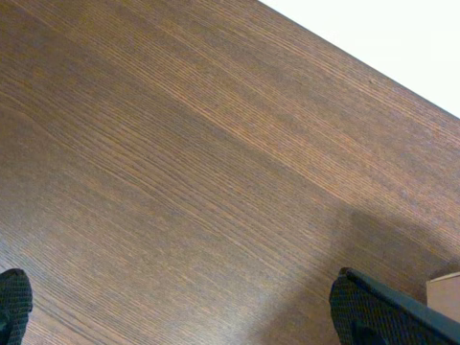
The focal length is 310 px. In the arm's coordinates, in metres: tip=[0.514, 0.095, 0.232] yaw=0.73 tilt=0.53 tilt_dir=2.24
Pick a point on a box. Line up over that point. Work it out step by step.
Box: pixel (459, 297)
Where the gripper would land: (178, 220)
Error right in the picture ~ 0.284 m
Error up in the picture ~ -0.073 m
Picture right, in the arm's axes = (cos(yaw), sin(yaw)) = (cos(0.73), sin(0.73)) = (0.745, 0.667)
Picture up, in the arm's axes = (-sin(yaw), cos(yaw)) = (-0.667, 0.745)
Move = error right * picture right + error up * picture up = 0.284 * (0.745, 0.667) + (-0.073) * (-0.667, 0.745) = (0.260, 0.135) m
Goal = tip + move = (0.514, 0.095) + (0.260, 0.135) = (0.774, 0.230) m
Distance to move = sqrt(0.260**2 + 0.135**2) = 0.293 m
Already lined up (within 0.02 m)? 0.293 >= 0.02, so no
